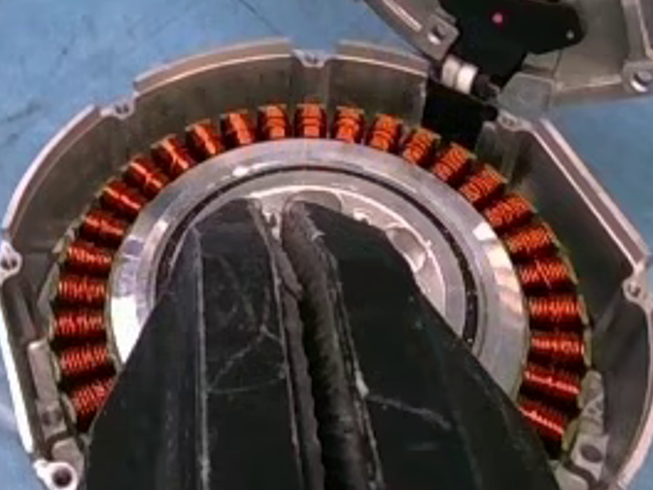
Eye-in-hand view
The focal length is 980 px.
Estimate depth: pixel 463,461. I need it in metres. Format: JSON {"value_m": 0.068}
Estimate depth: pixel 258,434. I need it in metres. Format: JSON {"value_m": 0.066}
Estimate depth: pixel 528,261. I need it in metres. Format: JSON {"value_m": 0.156}
